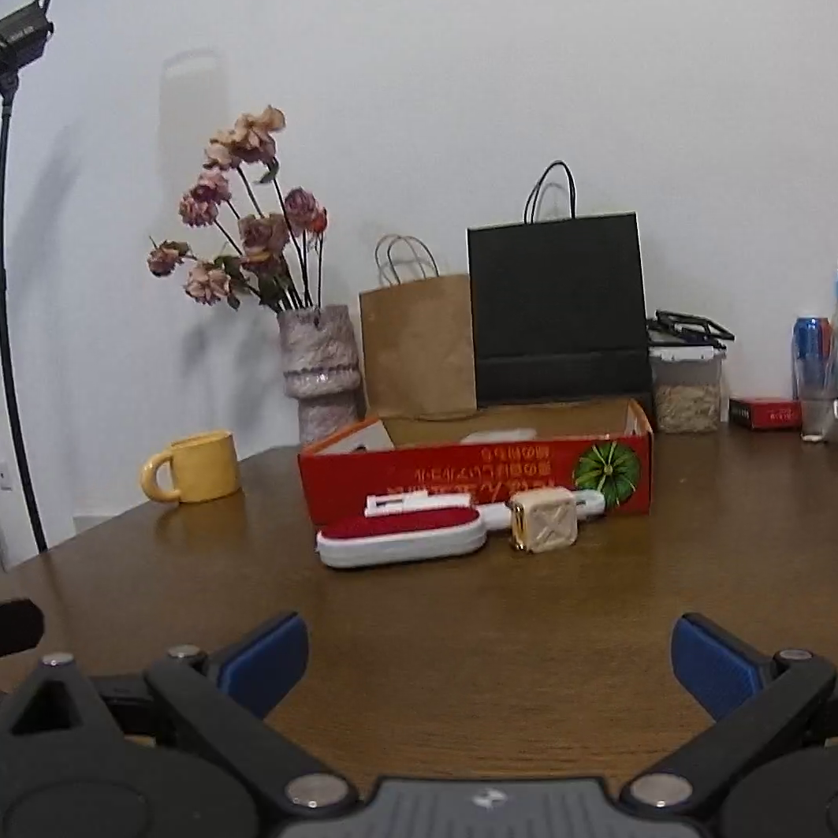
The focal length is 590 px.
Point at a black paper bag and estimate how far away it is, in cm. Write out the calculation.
Location: (558, 289)
Endpoints: (473, 321), (644, 311)
Span in pixels = sqrt((644 - 473)^2 + (321 - 311)^2) = 171 px
True span: about 24.8 cm
Depth = focal length * true span / span in pixels = 590 * 24.8 / 171 = 85.6 cm
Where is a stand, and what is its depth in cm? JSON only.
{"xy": [1, 325], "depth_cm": 79.1}
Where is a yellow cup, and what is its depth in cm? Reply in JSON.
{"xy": [203, 460], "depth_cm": 68.5}
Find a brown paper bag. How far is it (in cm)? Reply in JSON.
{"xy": [418, 325], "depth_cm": 90.8}
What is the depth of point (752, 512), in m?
0.475
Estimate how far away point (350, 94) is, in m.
0.878
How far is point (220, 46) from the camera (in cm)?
89.3
